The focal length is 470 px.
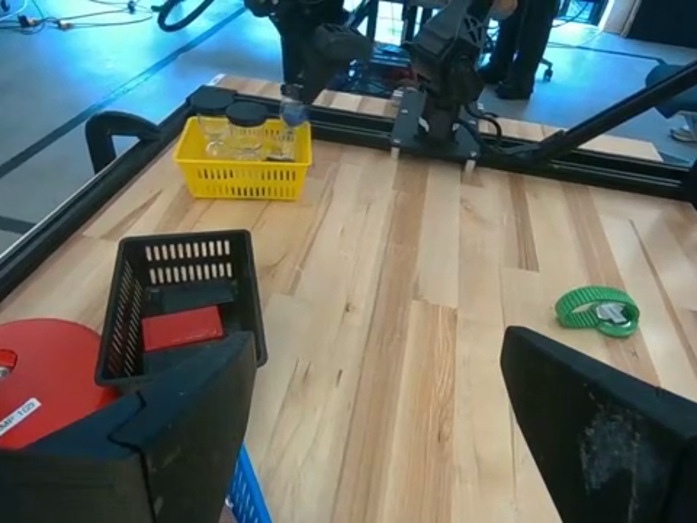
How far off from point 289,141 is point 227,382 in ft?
1.717

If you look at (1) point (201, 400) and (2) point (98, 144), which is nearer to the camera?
(1) point (201, 400)

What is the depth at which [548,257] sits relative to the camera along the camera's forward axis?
1.727 ft

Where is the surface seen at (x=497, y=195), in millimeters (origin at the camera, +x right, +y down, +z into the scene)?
(194, -86, 617)

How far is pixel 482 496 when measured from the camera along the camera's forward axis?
31.9 centimetres

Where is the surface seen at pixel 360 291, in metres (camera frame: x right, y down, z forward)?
(0.012, 0.029, 0.463)

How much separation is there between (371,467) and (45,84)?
3.310 meters

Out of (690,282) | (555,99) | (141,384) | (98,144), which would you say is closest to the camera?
(141,384)

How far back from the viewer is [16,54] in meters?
3.101

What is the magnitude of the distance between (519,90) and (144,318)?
3.036 metres

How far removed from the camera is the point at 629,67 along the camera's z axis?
3525mm

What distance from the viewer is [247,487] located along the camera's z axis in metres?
0.258

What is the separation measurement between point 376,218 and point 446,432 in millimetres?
272

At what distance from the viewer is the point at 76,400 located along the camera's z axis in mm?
317

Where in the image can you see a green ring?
(597, 308)

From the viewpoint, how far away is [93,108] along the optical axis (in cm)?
261.4

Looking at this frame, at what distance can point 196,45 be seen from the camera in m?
3.502

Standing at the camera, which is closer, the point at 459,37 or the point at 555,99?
the point at 459,37
